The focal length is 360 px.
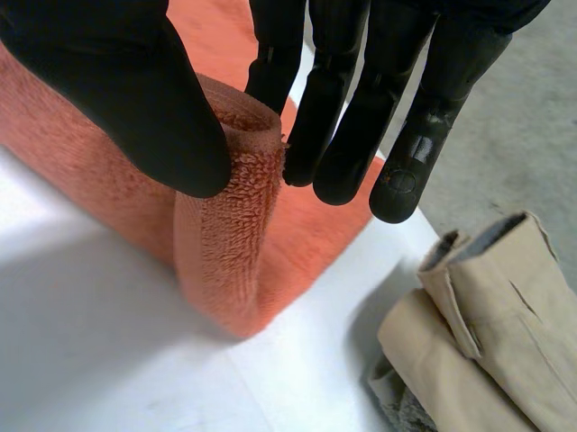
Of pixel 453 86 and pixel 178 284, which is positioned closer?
pixel 453 86

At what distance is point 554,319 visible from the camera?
0.255 m

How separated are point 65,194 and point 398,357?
0.742 ft

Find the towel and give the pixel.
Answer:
(224,253)

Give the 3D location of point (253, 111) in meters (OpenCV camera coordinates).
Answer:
(-0.010, -0.033, 0.114)

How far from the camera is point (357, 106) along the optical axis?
0.408 feet

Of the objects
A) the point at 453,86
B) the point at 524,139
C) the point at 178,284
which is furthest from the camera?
the point at 524,139

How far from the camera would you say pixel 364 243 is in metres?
0.411

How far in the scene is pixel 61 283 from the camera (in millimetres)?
165

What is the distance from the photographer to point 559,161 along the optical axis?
54.4 centimetres

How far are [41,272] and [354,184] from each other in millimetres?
147

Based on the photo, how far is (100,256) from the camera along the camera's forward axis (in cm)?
18.5

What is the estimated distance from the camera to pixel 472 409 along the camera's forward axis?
20.5 centimetres

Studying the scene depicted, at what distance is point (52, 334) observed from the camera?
0.500 feet

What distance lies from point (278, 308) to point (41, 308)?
0.146 m

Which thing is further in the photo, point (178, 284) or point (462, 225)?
point (462, 225)

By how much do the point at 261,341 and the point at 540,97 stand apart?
57.2 cm

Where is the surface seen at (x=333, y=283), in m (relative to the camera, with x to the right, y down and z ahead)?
(0.043, 0.064, 0.323)
